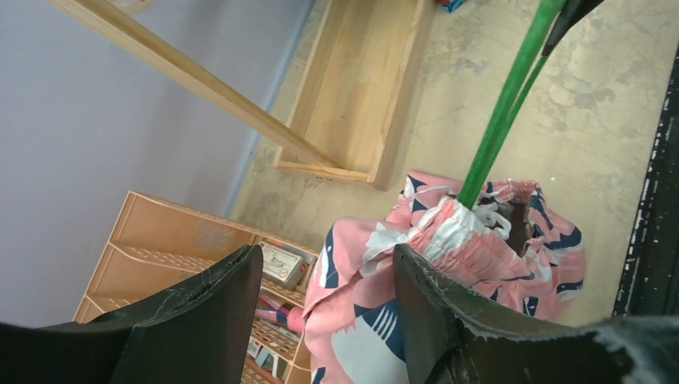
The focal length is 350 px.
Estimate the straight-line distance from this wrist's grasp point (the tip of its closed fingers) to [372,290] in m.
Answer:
0.026

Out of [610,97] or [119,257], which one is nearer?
[610,97]

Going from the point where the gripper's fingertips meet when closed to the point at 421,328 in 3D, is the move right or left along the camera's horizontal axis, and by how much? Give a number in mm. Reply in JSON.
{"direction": "right", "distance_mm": 30}

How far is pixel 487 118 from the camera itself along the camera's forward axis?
0.549 metres

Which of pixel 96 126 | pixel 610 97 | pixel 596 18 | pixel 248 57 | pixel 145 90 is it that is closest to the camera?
pixel 610 97

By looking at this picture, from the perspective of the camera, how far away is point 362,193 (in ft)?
2.051

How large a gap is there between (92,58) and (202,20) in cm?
21.6

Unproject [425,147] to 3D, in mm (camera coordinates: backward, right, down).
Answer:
(-588, 138, -82)

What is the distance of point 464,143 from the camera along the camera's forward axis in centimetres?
55.6

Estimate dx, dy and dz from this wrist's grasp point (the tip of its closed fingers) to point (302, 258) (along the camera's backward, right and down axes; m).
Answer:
(-0.462, -0.067, 0.088)

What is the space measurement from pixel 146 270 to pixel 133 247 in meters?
0.049

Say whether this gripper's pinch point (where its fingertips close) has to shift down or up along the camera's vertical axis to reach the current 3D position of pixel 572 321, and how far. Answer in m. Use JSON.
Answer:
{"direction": "down", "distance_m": 0.131}

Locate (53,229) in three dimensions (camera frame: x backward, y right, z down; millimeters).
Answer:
(-552, -473, 55)

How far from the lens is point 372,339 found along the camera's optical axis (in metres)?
0.141

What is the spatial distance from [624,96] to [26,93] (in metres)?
0.840

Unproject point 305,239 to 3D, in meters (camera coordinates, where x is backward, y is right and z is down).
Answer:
(-0.660, -0.075, 0.085)

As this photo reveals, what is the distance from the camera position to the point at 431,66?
0.629 meters

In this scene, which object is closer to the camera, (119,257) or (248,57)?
(119,257)

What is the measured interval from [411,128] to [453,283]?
21.28 inches

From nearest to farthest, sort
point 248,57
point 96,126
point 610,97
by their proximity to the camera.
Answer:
point 610,97 → point 96,126 → point 248,57

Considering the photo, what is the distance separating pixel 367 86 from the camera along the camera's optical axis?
683mm

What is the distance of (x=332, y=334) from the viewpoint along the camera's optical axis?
153 millimetres

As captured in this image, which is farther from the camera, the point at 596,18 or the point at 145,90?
the point at 145,90

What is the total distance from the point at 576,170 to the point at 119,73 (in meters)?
0.727

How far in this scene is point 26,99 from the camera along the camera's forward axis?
0.493 m

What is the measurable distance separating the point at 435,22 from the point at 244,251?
665 mm

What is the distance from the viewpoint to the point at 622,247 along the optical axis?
418 millimetres
